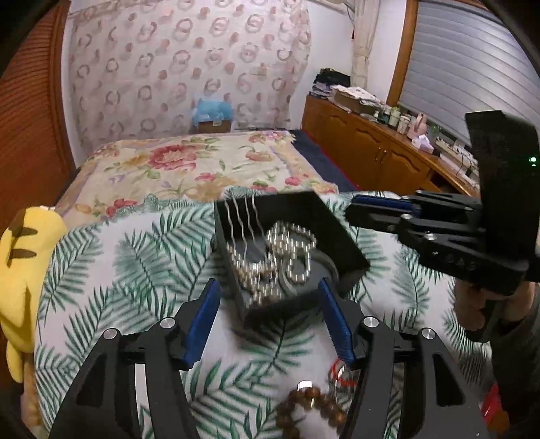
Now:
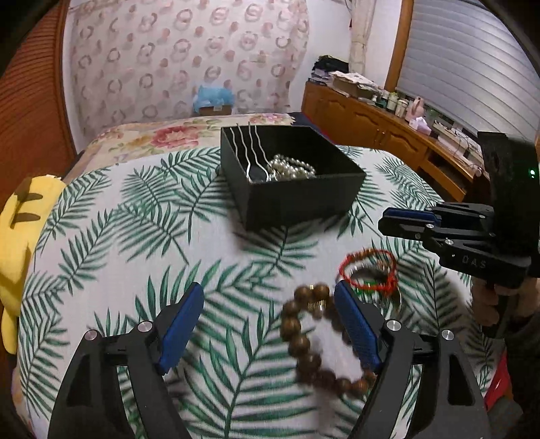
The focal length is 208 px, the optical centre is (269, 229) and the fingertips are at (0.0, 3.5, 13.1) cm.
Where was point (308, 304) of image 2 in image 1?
[300, 400]
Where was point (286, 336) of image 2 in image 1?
[281, 426]
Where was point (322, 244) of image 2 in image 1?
[318, 337]
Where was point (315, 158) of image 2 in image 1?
[316, 224]
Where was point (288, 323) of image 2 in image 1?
[282, 420]
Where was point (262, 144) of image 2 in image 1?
[260, 216]
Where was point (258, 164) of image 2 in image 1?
[255, 244]
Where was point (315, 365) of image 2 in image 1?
out of view
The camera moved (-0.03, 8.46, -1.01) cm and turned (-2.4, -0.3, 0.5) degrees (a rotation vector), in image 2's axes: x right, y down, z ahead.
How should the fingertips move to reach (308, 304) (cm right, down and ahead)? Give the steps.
Same point in image 1: (300, 400)
Lens distortion: too large to triangulate
Depth ~ 14.3 cm
Right of the camera ~ 2.8 cm
Down from the camera ~ 5.4 cm
Offset = (right, down, depth) - fingertips = (2.8, 5.4, 14.3) - (0.0, 3.5, 13.1) = (2.8, 1.9, 1.2) cm
Is that point where the fingertips would close? no
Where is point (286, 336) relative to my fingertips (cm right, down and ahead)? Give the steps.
Same point in image 1: (281, 426)
Lens distortion: too large to triangulate
Depth ~ 13.2 cm
Right of the camera ~ 1.2 cm
Down from the camera ~ 7.5 cm
Offset = (right, down, depth) - fingertips = (1.2, 7.5, 13.2) - (0.0, 3.5, 13.1) = (1.2, 4.0, 0.1) cm
Is that point where the fingertips would close? no
